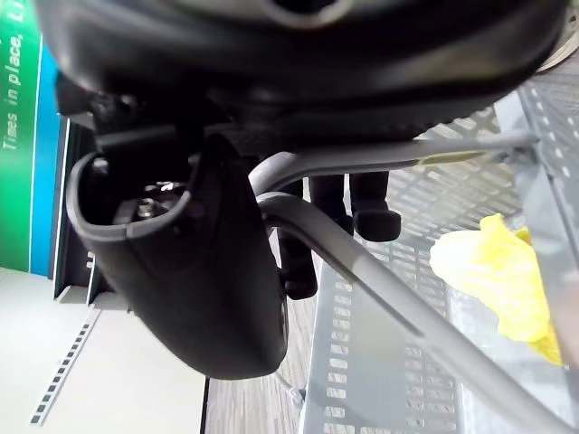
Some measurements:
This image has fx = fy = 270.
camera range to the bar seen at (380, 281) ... 89 mm.
